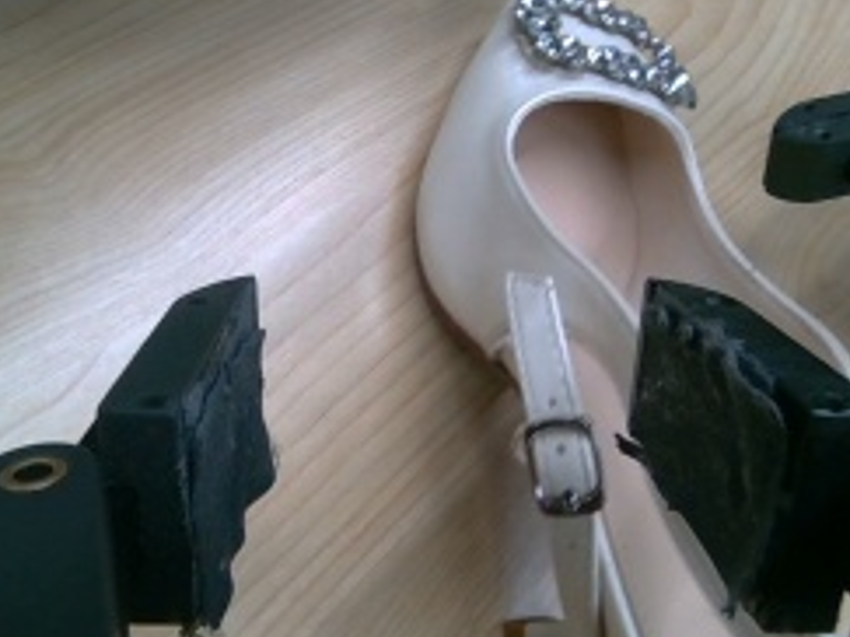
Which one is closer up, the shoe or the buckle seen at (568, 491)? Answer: the buckle
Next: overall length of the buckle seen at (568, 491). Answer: about 15 millimeters
